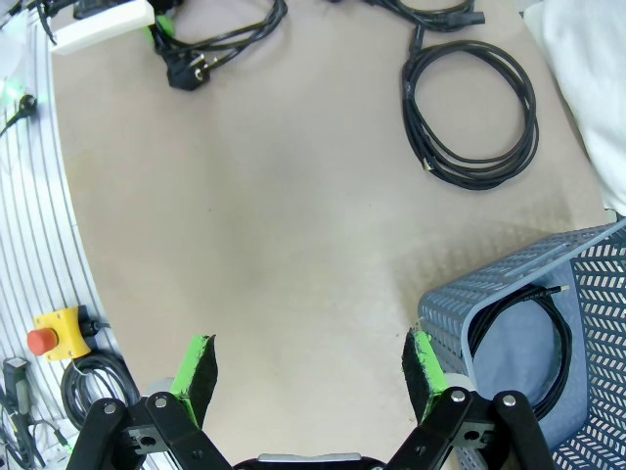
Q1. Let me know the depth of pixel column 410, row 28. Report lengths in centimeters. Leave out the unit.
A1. 33.7

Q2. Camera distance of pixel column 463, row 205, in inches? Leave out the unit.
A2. 13.3

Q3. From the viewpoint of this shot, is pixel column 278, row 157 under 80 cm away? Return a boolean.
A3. True

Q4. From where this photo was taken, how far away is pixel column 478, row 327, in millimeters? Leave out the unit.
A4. 322

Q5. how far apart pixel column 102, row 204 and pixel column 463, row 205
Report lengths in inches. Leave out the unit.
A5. 14.8

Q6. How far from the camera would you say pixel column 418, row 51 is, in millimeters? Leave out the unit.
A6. 325

